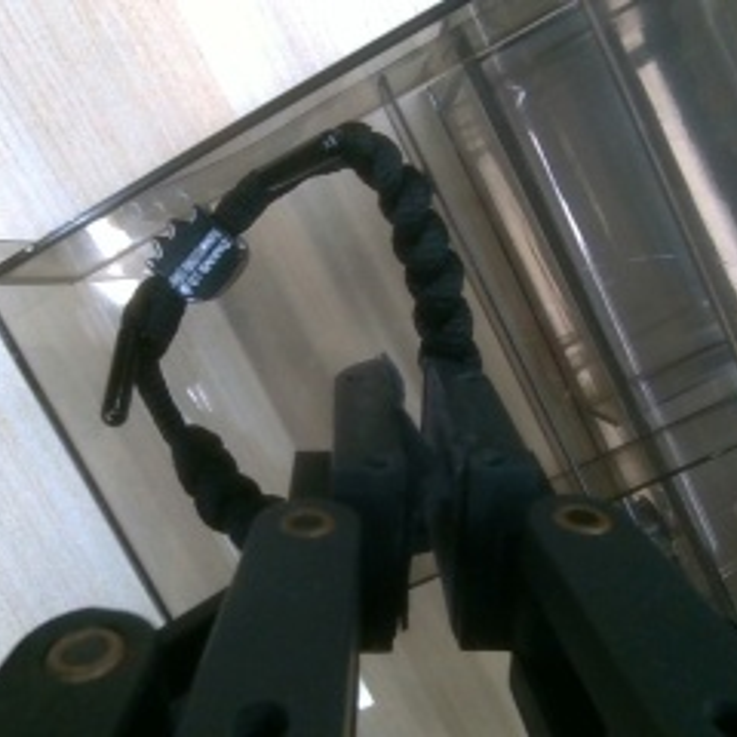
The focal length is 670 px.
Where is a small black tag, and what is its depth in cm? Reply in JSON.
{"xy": [201, 262], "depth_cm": 9.2}
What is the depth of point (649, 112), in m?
0.145
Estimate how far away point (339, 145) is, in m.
0.091
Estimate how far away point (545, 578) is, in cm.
6.5
